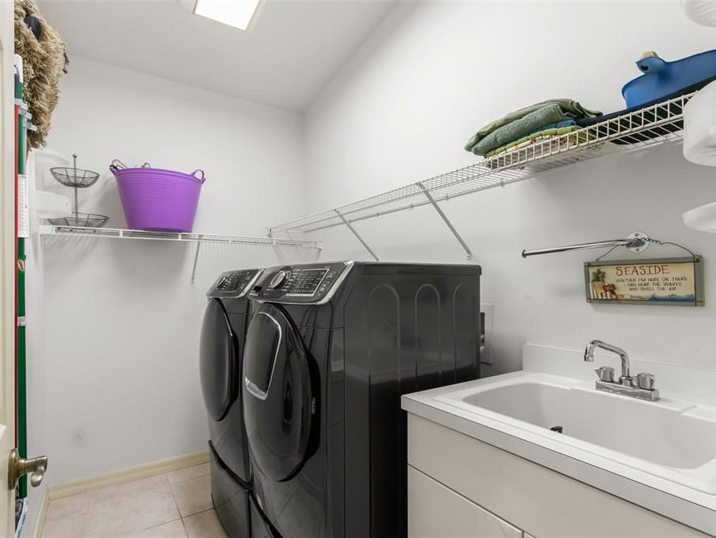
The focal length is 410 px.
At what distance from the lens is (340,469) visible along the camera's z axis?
121 cm

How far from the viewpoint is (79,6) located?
220 centimetres

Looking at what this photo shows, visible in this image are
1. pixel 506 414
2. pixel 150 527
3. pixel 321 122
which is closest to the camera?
pixel 506 414

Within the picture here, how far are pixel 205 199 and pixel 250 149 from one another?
1.76 ft

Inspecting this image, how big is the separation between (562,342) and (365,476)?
0.84 metres

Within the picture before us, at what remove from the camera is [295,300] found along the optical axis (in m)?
1.32

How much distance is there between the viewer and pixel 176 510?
2.28m

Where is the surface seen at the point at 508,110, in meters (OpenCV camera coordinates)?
(0.62, -0.65, 1.70)

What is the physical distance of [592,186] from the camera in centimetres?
141

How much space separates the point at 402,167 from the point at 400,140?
16cm

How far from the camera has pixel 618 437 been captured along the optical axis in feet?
4.00

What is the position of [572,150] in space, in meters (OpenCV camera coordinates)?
(0.62, -0.34, 1.19)

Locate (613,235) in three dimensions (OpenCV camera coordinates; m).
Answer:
(0.84, -0.11, 1.35)

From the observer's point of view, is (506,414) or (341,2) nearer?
(506,414)

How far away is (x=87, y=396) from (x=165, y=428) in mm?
523

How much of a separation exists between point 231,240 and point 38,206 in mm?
1061

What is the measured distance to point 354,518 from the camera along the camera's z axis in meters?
1.24

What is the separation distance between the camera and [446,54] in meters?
2.02

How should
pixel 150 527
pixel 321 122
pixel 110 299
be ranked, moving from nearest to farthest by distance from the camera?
pixel 150 527 → pixel 110 299 → pixel 321 122

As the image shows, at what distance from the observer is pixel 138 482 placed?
2.61 m

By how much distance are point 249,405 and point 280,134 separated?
243 cm

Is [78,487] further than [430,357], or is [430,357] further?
[78,487]
